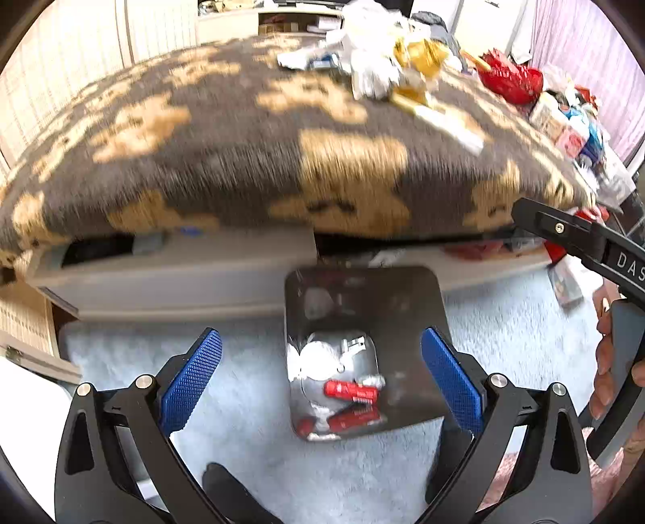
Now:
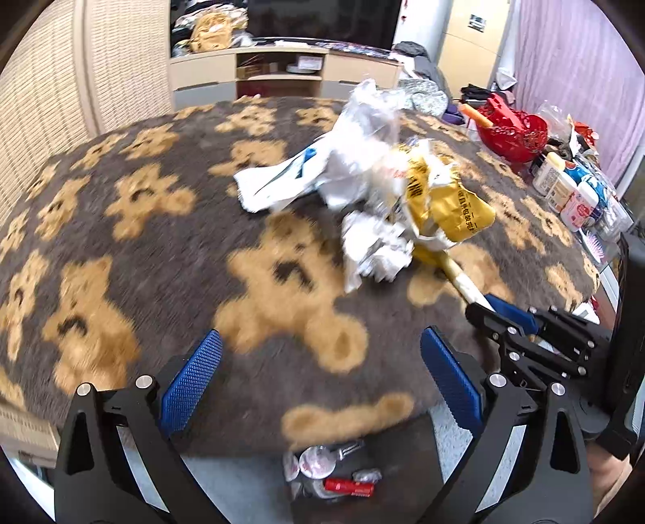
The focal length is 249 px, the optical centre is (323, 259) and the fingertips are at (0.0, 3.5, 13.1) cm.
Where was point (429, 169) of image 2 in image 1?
[408, 37]
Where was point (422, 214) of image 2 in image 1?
[404, 60]
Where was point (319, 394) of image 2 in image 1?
[330, 127]
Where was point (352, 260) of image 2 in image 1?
[357, 72]
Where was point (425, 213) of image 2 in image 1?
[406, 59]
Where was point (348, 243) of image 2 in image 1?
[353, 63]
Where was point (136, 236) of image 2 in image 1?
[193, 83]
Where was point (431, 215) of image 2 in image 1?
[410, 60]
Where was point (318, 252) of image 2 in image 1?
[334, 83]
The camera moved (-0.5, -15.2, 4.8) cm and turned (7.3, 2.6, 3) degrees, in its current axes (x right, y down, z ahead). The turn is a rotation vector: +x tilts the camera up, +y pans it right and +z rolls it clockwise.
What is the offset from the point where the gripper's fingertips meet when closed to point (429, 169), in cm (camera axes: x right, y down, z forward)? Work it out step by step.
Same point in image 1: (408, 37)
Lens distortion: too large to triangulate
Depth by eye ≈ 15.1 cm
Right of the camera ≈ 7.2 cm
Down from the camera ≈ -6.2 cm
Offset = (right, down, depth) - fingertips = (7.2, -6.2, 15.1) - (0.0, 3.5, 13.1) = (7.2, -9.7, 2.0) cm
Is that point where the fingertips would close? no
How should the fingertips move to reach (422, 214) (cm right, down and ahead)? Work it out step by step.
Same point in image 1: (404, 60)
Lens distortion: too large to triangulate
Depth by eye ≈ 15.7 cm
Right of the camera ≈ 6.7 cm
Down from the camera ≈ -3.0 cm
Offset = (right, down, depth) - fingertips = (6.7, -3.0, 15.7) - (0.0, 3.5, 13.1) = (6.7, -6.5, 2.6) cm
Is that point where the fingertips would close? no
